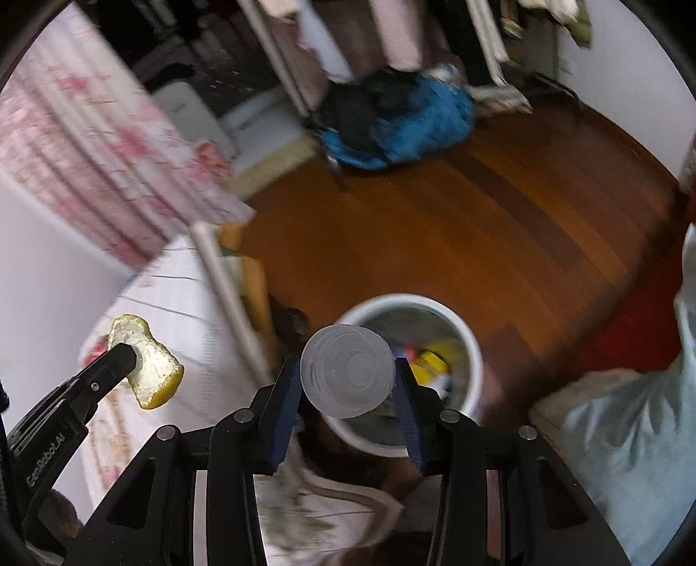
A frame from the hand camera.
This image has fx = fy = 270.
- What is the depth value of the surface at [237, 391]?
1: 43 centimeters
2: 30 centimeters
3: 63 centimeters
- 2
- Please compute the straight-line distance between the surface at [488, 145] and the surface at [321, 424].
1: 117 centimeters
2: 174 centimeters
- 1
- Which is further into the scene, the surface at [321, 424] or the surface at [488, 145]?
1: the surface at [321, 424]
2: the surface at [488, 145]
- 2
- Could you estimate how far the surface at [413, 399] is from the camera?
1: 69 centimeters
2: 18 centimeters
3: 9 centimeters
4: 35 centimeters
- 3
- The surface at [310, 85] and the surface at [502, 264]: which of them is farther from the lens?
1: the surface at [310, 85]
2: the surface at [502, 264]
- 1
